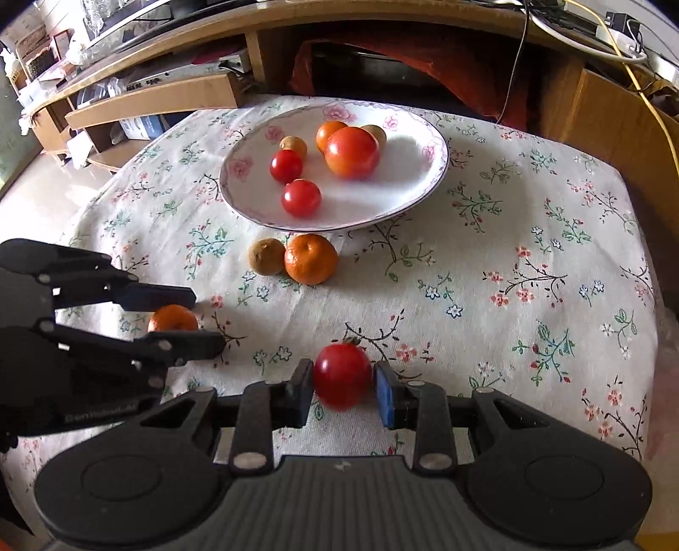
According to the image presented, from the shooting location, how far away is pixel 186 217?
25.5 centimetres

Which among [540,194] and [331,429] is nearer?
[331,429]

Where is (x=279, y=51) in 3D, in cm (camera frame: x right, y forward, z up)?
(-9.1, 35.2, 35.5)

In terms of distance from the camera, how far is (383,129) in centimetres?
27.1

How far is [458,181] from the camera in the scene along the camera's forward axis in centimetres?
24.3

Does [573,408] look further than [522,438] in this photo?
Yes

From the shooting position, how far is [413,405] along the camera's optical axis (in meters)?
0.095

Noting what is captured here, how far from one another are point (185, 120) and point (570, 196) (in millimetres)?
491

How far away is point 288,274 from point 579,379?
20.2cm

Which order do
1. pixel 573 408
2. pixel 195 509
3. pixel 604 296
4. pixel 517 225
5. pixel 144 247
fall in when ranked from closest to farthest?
pixel 195 509
pixel 573 408
pixel 604 296
pixel 517 225
pixel 144 247

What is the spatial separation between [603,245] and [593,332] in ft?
0.278

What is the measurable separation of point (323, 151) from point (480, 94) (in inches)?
10.79

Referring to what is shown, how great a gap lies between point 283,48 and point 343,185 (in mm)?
308

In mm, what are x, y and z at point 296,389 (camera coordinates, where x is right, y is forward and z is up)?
(-15, 103, -32)

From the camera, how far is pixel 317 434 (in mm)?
157

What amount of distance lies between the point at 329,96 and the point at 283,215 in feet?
0.940

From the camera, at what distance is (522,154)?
10.01 inches

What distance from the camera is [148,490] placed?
41 mm

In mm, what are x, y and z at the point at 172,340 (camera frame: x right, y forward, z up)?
(-89, 149, -24)

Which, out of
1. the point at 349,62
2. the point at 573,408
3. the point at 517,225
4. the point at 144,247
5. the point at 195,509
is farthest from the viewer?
the point at 349,62

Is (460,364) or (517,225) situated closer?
(460,364)

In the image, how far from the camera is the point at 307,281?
198 millimetres

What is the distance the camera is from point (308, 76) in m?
0.374
